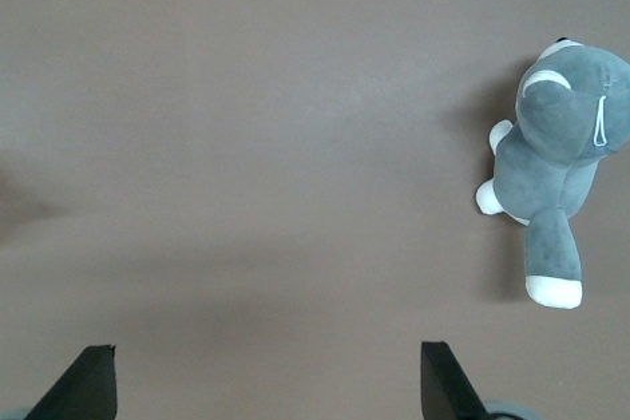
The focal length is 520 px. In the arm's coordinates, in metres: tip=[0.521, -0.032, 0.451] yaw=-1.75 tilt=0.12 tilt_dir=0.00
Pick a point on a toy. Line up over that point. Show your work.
Toy: pixel (583, 100)
Where the gripper would land: (299, 215)
Offset right in the image ≈ 0.265 m
Offset up in the image ≈ 0.115 m
Image right, in the arm's axes = (cos(yaw), sin(yaw)) = (cos(-1.75), sin(-1.75)) = (-0.178, -0.984)
Image up, in the arm's axes = (-sin(yaw), cos(yaw)) = (0.984, -0.178)
Move = offset right * image right + offset up * image up = 0.265 * (-0.178, -0.984) + 0.115 * (0.984, -0.178) = (0.066, -0.281) m
Goal = tip + move = (0.521, -0.032) + (0.066, -0.281) = (0.587, -0.313) m
Length of the move = sqrt(0.066^2 + (-0.281)^2) = 0.289 m
Lined up before moving (within 0.02 m)? 0.289 >= 0.02, so no
